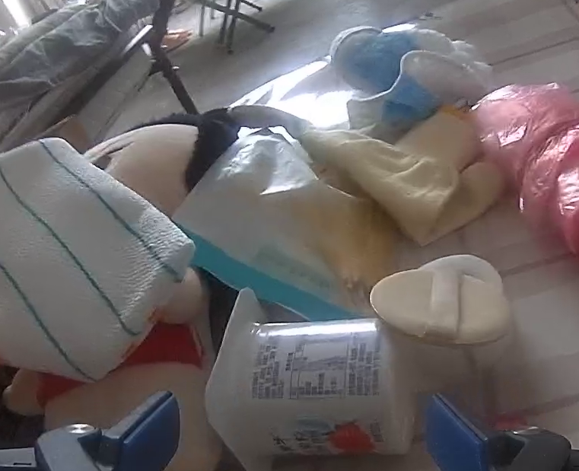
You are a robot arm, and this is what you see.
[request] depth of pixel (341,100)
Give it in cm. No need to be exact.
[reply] 45 centimeters
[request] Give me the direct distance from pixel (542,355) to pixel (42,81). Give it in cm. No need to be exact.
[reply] 104 centimeters
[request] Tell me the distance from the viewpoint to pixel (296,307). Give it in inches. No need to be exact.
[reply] 9 inches
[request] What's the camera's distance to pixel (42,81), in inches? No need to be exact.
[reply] 39 inches
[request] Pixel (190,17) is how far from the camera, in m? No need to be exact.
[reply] 3.05 meters
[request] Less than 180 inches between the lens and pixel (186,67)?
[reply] yep
